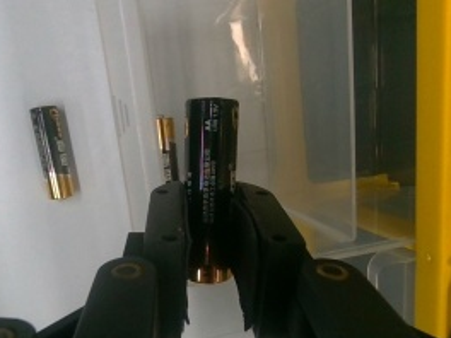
Q: Which way would a fan aimed from the black cylindrical battery @ (210,139) at the smooth black-and-gold battery @ (52,142) push the air, left or right as seen by the camera?
A: left
Q: If the image is given a quarter turn clockwise, would the smooth black-and-gold battery @ (52,142) end up below or above the black cylindrical battery @ (210,139)?
A: above
